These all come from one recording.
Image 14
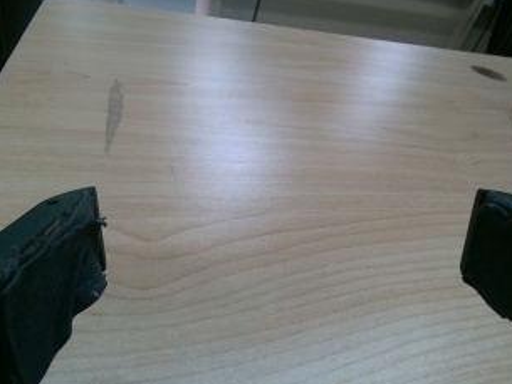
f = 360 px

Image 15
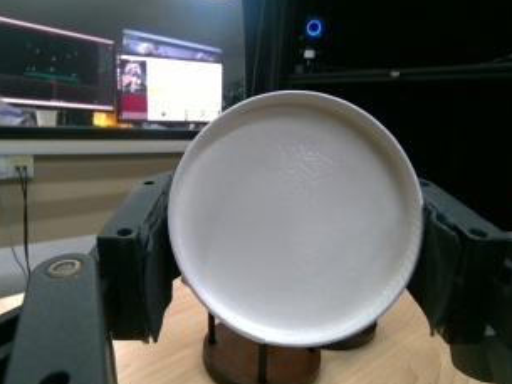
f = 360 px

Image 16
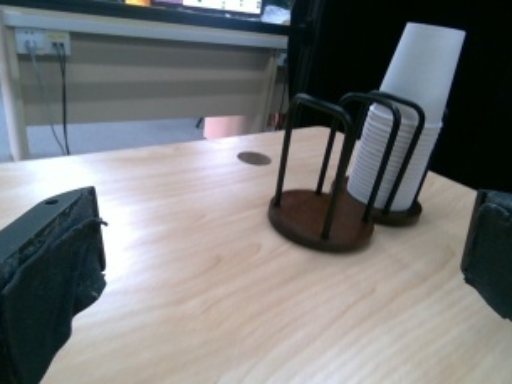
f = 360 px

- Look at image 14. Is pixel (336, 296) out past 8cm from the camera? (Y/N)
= Y.
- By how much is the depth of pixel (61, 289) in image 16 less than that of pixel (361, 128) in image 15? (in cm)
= 2.3
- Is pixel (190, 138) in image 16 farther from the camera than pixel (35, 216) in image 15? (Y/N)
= Y.
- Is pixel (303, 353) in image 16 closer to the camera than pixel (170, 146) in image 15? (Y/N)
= Y.
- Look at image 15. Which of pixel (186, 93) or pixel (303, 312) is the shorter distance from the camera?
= pixel (303, 312)
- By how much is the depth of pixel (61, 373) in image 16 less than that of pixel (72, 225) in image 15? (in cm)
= 125.6
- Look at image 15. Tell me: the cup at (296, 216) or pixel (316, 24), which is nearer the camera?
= cup at (296, 216)
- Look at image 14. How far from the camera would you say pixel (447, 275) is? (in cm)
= 18.1
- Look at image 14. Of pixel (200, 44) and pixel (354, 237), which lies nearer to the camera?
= pixel (354, 237)
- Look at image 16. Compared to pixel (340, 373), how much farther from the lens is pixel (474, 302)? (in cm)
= 8.4
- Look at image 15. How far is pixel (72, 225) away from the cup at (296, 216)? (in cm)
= 155.6
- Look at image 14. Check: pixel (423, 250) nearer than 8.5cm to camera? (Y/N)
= N.
